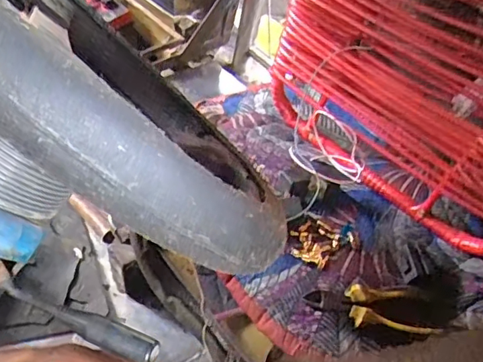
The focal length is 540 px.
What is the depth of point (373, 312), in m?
0.557
